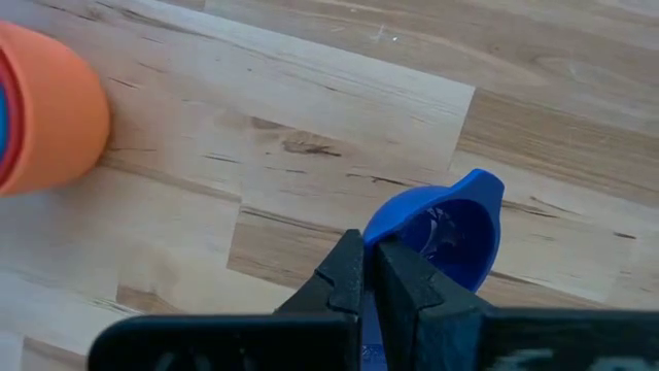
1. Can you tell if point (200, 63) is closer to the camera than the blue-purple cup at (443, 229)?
no
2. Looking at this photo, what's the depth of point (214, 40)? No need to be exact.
17 cm.
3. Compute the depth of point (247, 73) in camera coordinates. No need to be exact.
Maybe 17 cm.
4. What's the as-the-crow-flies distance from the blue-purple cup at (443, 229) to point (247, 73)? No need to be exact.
Roughly 12 cm.
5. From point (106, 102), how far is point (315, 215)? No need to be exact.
Looks like 13 cm.
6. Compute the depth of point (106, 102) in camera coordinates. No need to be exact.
Estimated at 18 cm.
